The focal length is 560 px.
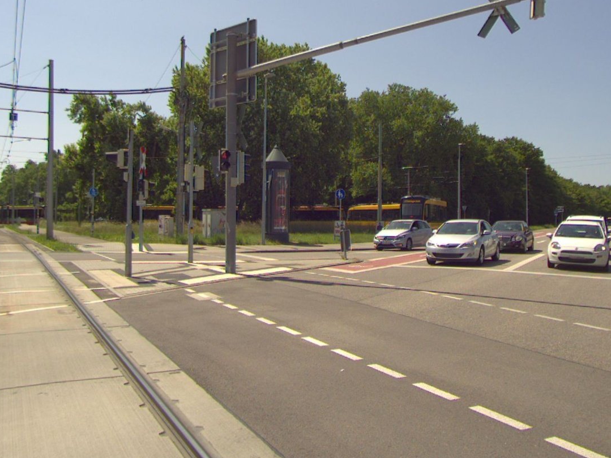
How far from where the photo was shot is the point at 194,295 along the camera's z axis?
33.3 feet

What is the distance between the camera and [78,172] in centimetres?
5588

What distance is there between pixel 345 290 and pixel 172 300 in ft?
10.8

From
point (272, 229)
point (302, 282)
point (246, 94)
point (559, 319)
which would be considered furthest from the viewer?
point (272, 229)

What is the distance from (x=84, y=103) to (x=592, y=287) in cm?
4878

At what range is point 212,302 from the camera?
9.42 metres

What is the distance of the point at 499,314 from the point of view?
865 centimetres

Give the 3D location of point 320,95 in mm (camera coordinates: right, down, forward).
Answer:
(1361, -12008, 51798)

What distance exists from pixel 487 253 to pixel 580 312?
12004 mm

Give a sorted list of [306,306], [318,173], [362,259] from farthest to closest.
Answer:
[318,173], [362,259], [306,306]

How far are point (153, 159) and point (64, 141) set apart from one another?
406 inches

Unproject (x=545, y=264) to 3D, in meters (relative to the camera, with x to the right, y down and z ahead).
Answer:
(7.42, 1.03, 17.90)

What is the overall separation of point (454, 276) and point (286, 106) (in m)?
37.8

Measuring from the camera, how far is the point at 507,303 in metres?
9.75

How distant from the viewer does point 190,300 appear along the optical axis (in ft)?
31.1

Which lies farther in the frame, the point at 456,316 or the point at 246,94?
the point at 246,94

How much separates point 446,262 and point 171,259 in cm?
872

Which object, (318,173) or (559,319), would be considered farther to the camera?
(318,173)

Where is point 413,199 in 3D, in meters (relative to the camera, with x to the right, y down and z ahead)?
(9.59, -2.58, 50.86)

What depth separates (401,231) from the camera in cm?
2831

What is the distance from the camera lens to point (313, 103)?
50831 mm

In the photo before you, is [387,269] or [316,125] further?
[316,125]

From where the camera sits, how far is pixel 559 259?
58.5 ft
